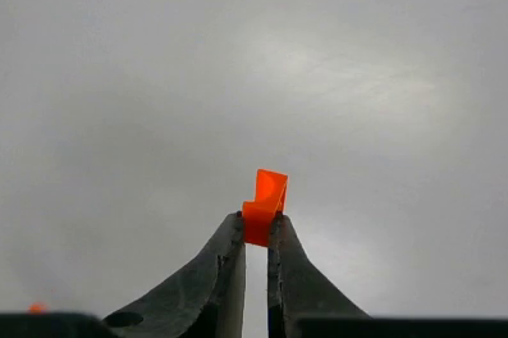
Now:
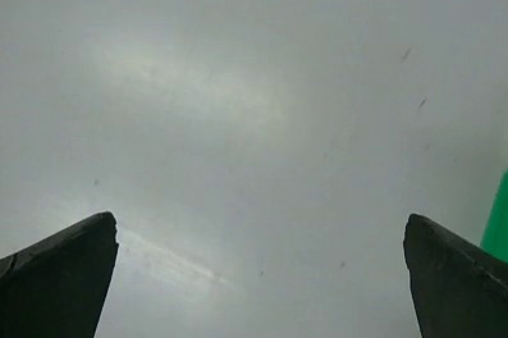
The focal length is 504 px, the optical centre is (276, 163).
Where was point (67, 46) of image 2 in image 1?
[164, 208]
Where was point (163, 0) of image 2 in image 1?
[246, 173]
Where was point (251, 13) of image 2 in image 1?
[333, 201]
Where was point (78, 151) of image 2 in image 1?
hidden
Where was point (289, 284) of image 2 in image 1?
out of view
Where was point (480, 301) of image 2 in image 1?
on the gripper
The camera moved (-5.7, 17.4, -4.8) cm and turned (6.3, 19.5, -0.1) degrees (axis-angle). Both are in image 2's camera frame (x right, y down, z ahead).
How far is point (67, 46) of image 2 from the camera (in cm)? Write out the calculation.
Same point in image 1: (164, 208)
Lens distortion: small
Corrected for the turn = (164, 208) rotated by (-6.3, -19.5, 0.1) degrees = (-44, 276)
Disparity in y = 276 - 46 = 230 px
Pixels from centre = 276 - 163 = 113 px
Depth = (focal length * move down - pixels from centre * move ahead) / disparity = (504 * 17.4 - 113 * (-4.8)) / 230 = (8769.6 - (-542.4)) / 230 = 9312 / 230 = 40.5 cm
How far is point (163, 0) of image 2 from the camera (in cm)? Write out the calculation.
Same point in image 1: (246, 173)
Lens distortion: small
Corrected for the turn = (246, 173) rotated by (-6.3, -19.5, 0.1) degrees = (62, 232)
Disparity in y = 232 - 0 = 232 px
Pixels from centre = 232 - 163 = 69 px
Depth = (focal length * move down - pixels from centre * move ahead) / disparity = (504 * 17.4 - 69 * (-4.8)) / 232 = (8769.6 - (-331.2)) / 232 = 9100.8 / 232 = 39.2 cm
